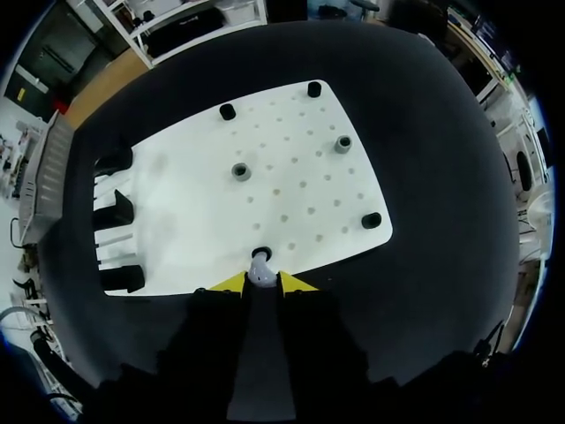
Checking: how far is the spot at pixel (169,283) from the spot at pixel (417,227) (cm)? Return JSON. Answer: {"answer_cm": 21.5}
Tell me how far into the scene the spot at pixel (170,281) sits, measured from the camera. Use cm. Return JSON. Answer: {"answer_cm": 13.1}
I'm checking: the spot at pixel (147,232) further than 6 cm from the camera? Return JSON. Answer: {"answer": true}
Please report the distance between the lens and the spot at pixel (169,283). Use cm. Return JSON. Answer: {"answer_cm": 13.1}
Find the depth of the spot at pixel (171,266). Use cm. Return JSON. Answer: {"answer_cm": 13.3}
